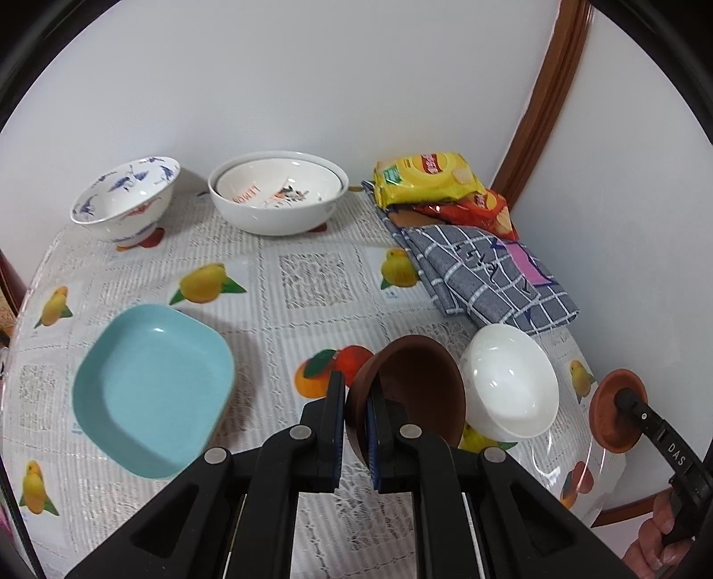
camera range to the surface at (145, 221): 262 millimetres.
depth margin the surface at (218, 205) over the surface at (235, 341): 42 millimetres.
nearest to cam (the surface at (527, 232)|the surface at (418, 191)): The surface at (418, 191).
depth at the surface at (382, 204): 419 millimetres.
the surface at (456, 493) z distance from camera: 50 millimetres.
